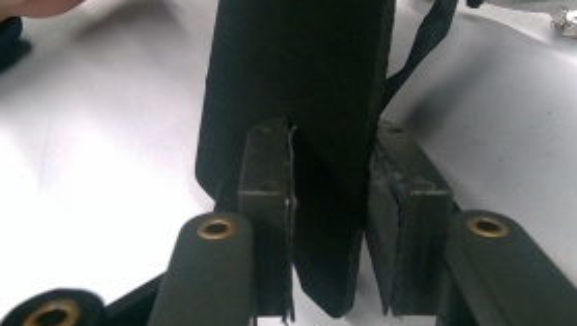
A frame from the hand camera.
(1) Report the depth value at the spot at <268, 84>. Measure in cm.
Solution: Roughly 10.6 centimeters from the viewpoint.
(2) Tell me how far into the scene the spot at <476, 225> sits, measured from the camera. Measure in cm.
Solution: Depth: 6.9 centimeters.
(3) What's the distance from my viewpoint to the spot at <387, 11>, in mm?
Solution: Somewhere near 77 millimeters.
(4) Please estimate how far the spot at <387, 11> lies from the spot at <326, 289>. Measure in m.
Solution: approx 0.057 meters
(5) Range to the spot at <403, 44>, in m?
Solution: Roughly 0.171 meters from the viewpoint.
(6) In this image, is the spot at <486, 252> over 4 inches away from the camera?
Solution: no
